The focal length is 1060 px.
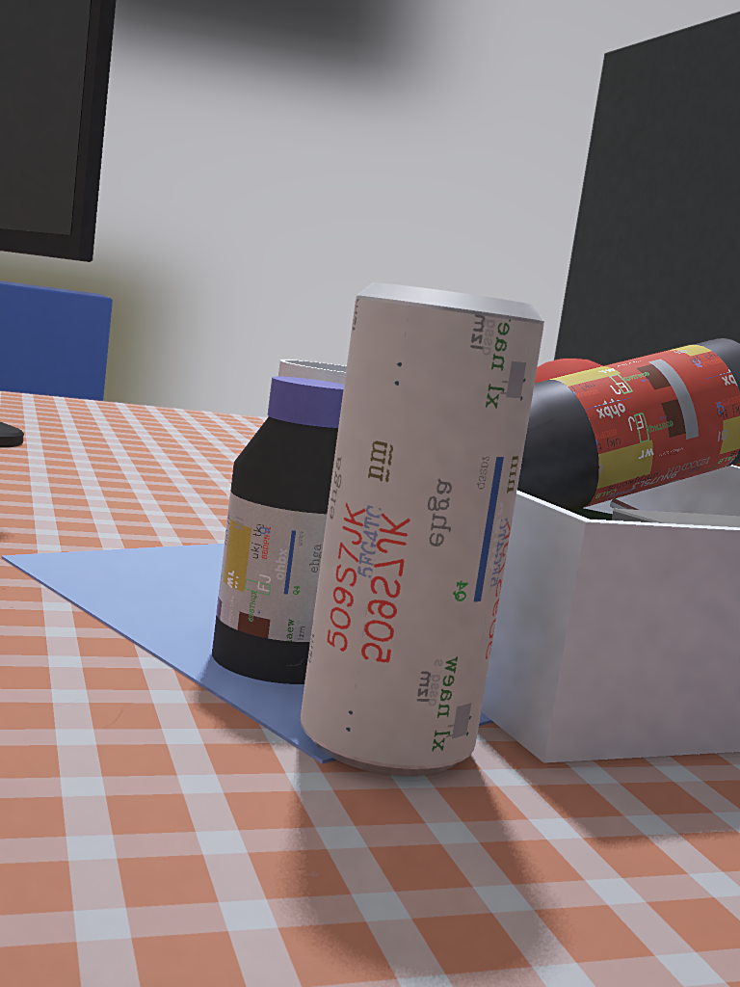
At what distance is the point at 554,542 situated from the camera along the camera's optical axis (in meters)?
0.32

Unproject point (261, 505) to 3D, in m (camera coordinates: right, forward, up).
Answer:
(-0.036, 0.347, -0.004)

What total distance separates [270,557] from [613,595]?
111 millimetres

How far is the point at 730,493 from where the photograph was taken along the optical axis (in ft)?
1.73

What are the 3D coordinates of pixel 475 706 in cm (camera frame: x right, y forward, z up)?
(3.0, 30.2, -6.1)

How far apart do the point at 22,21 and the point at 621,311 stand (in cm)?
474.4

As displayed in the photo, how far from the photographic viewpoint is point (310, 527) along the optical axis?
346 mm

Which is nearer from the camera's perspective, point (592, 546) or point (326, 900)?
point (326, 900)

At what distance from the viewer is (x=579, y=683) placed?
318mm

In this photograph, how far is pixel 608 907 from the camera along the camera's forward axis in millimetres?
245

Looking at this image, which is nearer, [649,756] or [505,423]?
[505,423]

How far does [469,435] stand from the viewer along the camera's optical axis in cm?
27.7

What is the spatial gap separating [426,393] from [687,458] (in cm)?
21.2

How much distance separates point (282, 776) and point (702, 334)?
4505mm

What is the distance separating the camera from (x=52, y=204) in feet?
1.78

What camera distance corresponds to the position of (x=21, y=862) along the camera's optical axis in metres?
0.23
